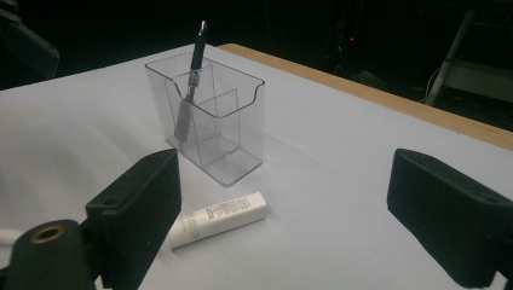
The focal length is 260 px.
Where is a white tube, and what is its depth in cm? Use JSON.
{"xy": [223, 216], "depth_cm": 22.3}
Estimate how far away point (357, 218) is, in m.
0.25
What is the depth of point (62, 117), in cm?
38.6
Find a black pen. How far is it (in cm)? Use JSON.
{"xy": [184, 114], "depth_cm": 26.4}
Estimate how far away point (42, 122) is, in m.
0.38
